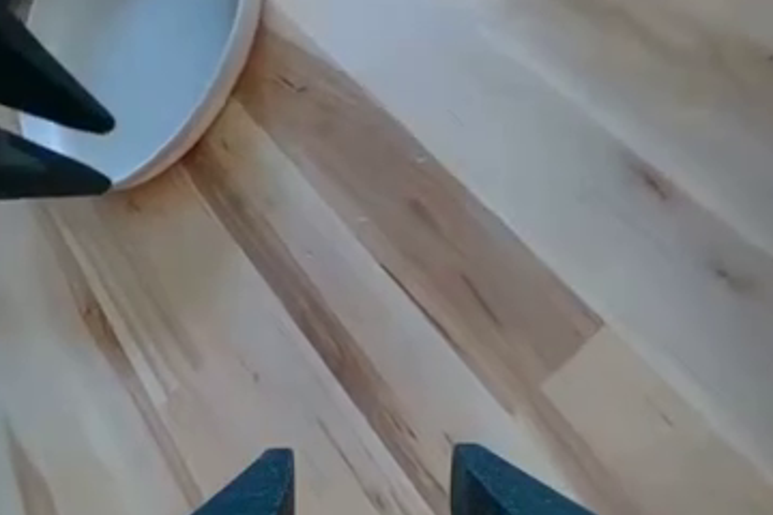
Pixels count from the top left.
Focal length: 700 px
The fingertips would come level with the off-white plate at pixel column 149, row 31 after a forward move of 0.328 meters.
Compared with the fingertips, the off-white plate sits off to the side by 0.099 meters left.
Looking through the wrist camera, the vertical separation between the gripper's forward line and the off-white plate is 0.090 meters up.
